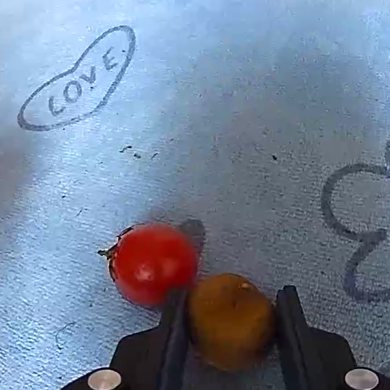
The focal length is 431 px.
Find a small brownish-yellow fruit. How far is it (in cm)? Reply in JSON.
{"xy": [232, 320], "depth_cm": 11.1}
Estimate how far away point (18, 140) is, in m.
0.20
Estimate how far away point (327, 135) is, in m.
0.16
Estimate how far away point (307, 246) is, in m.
0.14
